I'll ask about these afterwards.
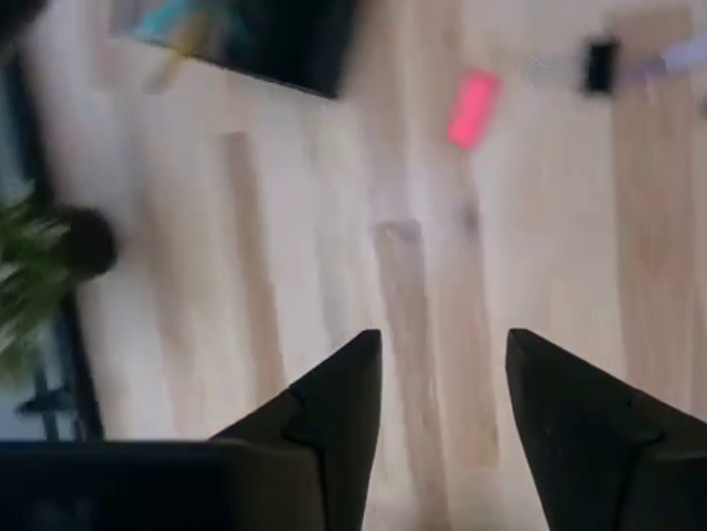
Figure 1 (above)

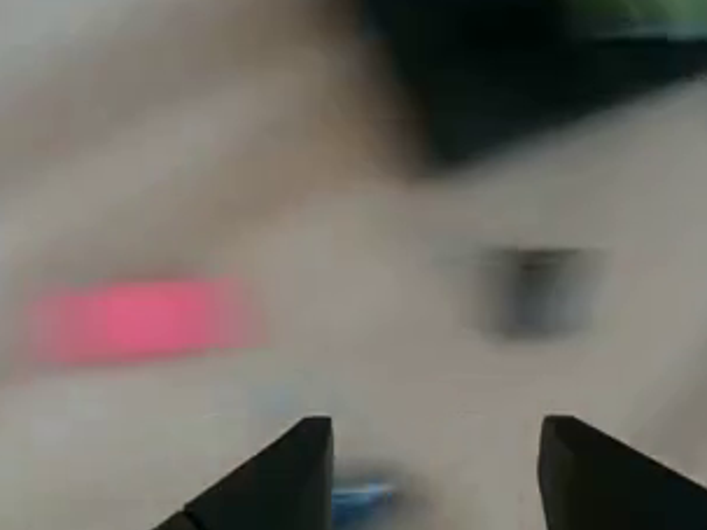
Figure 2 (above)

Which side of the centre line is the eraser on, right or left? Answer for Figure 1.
right

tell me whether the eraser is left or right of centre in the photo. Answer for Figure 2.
left

